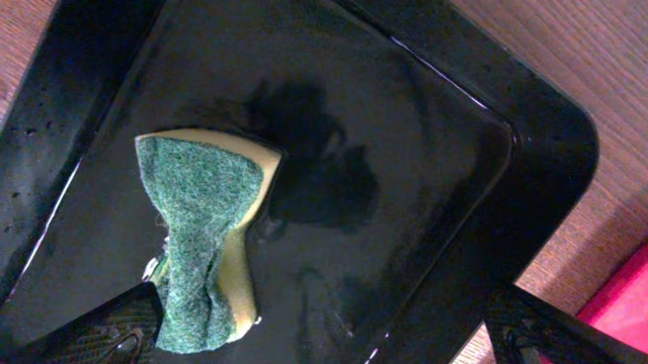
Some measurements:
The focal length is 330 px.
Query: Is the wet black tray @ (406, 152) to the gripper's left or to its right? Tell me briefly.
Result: From the hand's current position, the wet black tray @ (406, 152) is to the right.
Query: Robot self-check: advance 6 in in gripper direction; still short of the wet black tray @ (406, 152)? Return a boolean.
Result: false
